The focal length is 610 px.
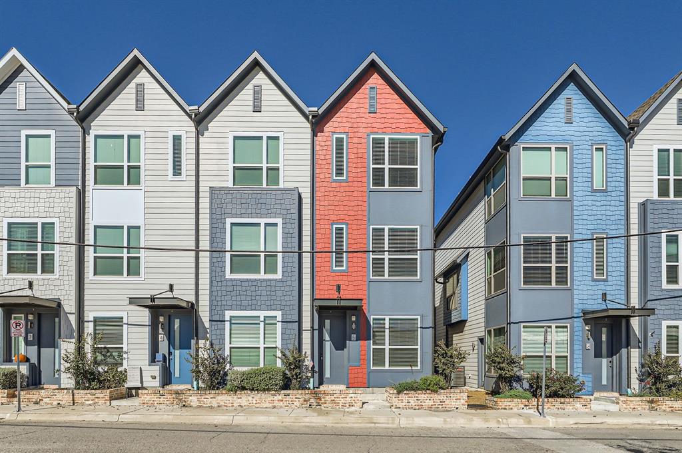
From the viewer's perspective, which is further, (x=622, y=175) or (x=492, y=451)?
(x=622, y=175)

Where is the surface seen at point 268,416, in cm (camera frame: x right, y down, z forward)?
(-192, 505, 1631)

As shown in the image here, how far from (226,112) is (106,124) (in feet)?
13.5

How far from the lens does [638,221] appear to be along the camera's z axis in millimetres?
20672

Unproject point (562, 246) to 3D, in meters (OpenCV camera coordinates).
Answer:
(7.39, 0.68, 20.44)

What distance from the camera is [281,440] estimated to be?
534 inches

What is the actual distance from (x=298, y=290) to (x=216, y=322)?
290 cm

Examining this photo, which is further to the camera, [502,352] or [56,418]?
[502,352]

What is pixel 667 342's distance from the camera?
794 inches

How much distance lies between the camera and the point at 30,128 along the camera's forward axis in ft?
68.7

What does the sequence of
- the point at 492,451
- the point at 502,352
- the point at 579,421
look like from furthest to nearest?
the point at 502,352 > the point at 579,421 > the point at 492,451

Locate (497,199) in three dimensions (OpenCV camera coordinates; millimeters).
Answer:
(5614, -970, 22016)

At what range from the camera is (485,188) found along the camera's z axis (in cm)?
2356

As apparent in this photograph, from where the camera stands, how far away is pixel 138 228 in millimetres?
20734

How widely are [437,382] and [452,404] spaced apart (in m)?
0.78

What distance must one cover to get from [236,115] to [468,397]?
12.5 metres

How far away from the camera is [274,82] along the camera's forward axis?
2138 centimetres

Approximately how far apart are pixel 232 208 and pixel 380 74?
696 centimetres

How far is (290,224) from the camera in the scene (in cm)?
2052

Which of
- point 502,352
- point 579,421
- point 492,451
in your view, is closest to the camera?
point 492,451

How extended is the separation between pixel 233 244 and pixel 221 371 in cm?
413

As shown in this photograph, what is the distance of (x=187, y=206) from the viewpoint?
20.9 m
